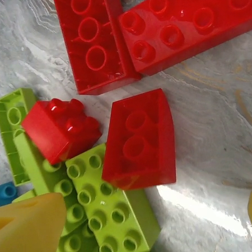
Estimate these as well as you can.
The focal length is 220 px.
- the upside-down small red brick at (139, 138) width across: 3.6 cm
